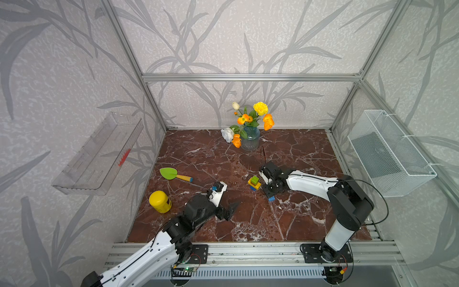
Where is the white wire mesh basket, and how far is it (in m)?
(400, 173), 0.611 m
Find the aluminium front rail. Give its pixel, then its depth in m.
(373, 254), 0.767 m
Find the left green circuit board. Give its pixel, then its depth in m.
(186, 269), 0.718 m
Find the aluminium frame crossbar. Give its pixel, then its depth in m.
(144, 78), 0.950 m
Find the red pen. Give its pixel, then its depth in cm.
(123, 158), 68.0 cm
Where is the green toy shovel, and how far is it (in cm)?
(168, 173), 100.4 cm
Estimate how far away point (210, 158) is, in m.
1.08
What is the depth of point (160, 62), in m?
0.92
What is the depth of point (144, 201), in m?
0.90
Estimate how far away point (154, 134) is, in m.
1.15
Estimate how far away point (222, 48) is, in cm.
87.1
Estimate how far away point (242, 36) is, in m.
0.83
